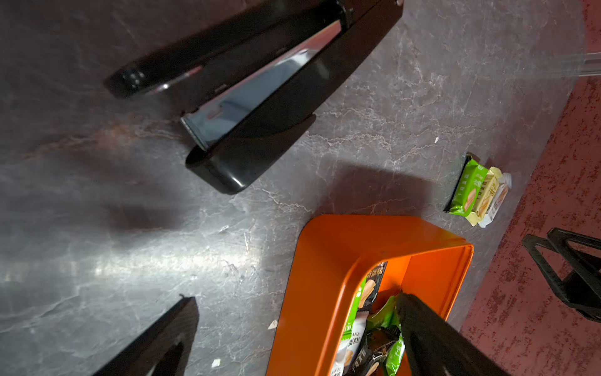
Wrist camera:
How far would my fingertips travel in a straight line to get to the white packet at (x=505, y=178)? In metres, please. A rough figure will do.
0.43 m.
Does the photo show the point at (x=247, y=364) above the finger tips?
No.
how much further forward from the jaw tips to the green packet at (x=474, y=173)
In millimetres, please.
194 mm.
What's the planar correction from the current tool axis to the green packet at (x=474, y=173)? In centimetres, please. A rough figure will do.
Right 23 cm, down 2 cm.
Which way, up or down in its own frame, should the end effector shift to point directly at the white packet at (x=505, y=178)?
Down.
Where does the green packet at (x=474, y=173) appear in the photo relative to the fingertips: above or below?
Above.
